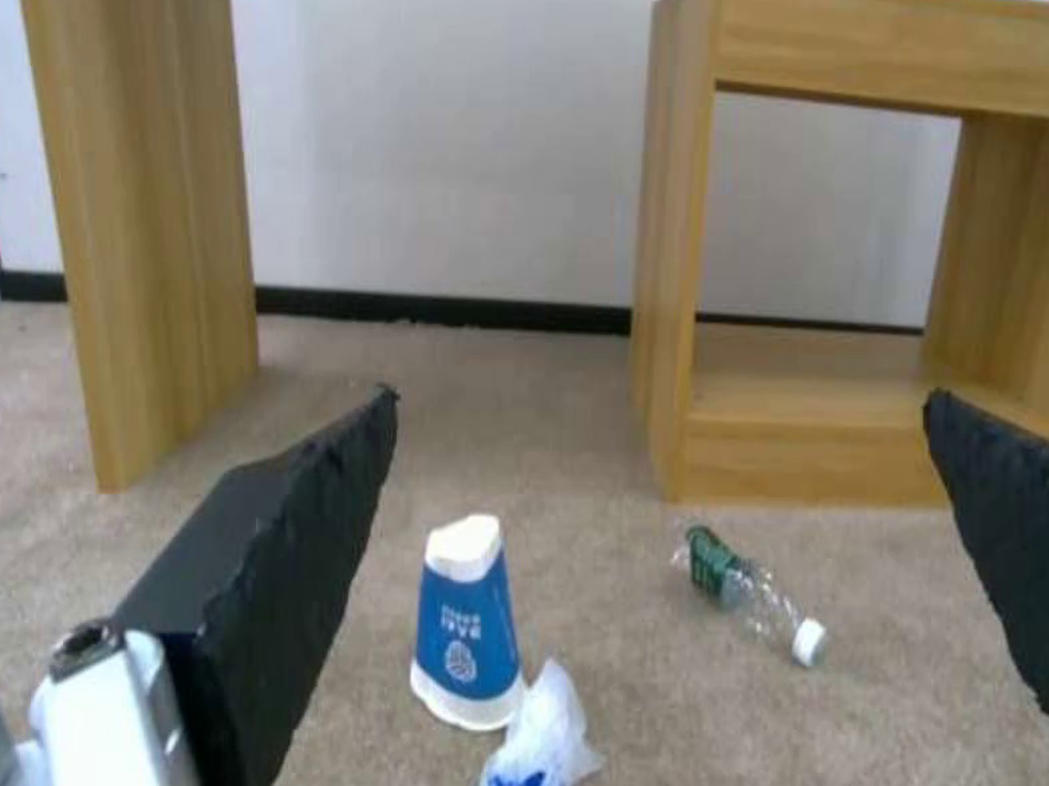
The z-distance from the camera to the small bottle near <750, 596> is 63.7 cm.
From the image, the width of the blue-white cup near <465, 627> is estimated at 8.1 cm.
